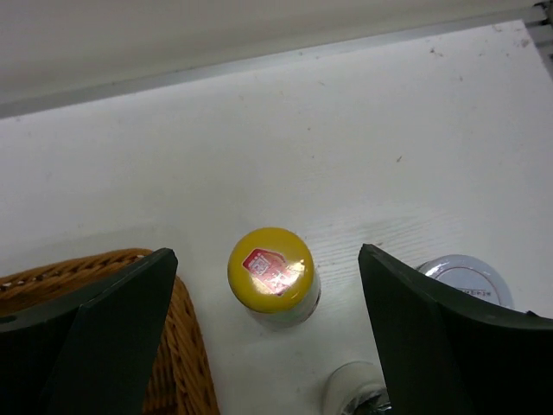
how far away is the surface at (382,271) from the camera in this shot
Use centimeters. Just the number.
11.7
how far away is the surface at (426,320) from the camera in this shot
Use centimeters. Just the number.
8.3
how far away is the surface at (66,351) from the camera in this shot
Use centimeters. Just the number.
7.4
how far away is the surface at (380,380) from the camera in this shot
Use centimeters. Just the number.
21.4
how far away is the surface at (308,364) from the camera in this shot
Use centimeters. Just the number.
29.1
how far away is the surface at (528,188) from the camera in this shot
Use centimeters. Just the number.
33.0
